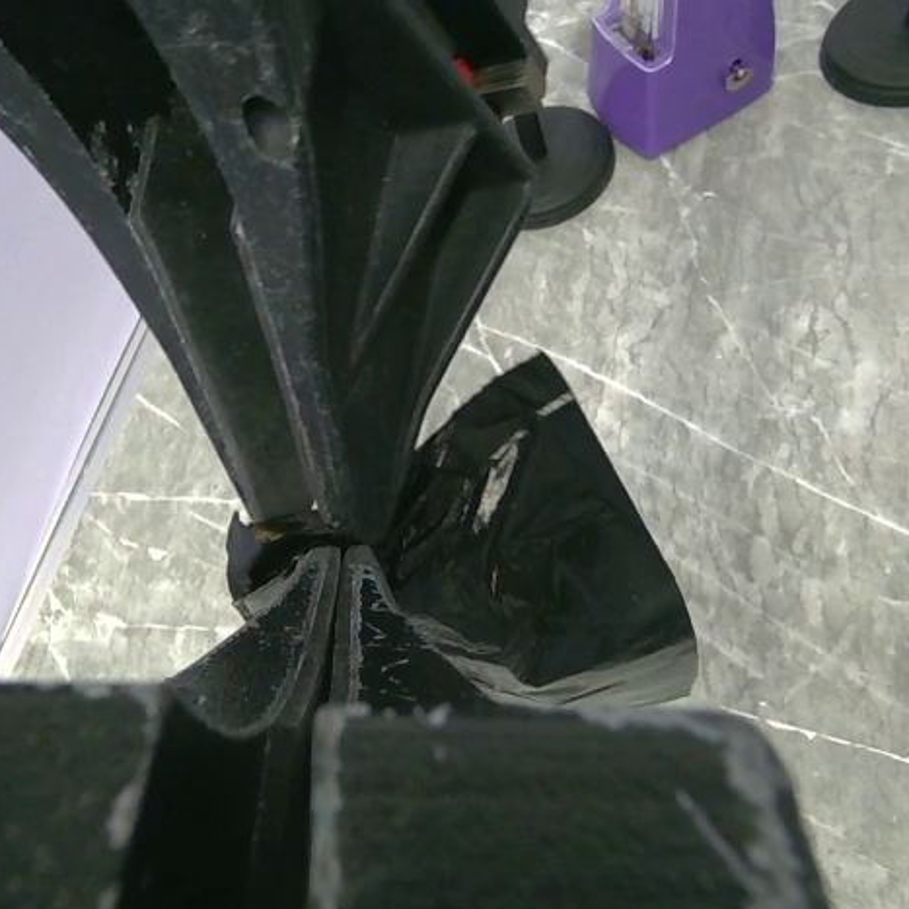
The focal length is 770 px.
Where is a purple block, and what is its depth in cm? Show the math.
Pixel: (705, 67)
Edges: (588, 78), (771, 78)
Apparent size = 771 − 588 = 183 px
Actual size ≈ 12.5 cm
Distance = focal length × actual size / apparent size = 770 × 12.5 / 183 = 52.6 cm
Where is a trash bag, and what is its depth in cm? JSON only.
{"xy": [520, 555], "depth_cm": 17.9}
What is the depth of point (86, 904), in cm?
3.0
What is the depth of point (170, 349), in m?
0.142
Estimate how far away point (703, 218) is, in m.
0.518
